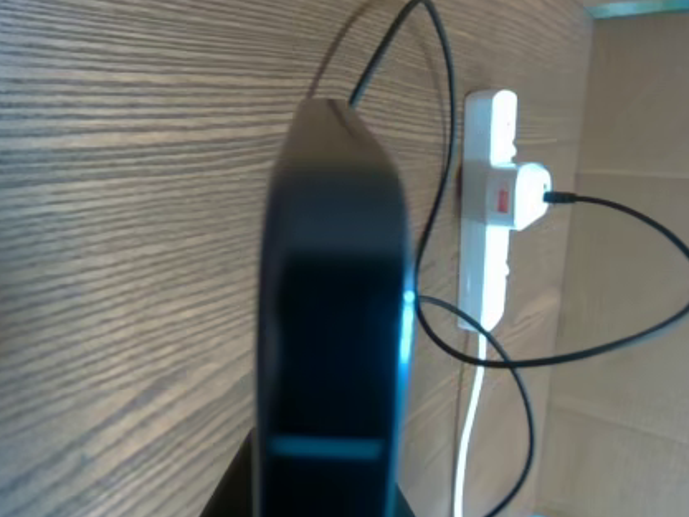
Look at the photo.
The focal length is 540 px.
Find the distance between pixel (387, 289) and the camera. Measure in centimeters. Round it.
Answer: 5 centimeters.
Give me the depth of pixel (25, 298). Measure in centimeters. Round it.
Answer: 16 centimeters.
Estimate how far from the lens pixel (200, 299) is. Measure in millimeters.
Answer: 230 millimeters.
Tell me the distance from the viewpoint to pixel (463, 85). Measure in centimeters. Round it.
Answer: 44 centimeters.
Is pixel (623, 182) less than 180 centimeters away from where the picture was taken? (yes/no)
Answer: Yes.
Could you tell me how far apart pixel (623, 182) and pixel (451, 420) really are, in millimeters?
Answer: 485 millimeters.
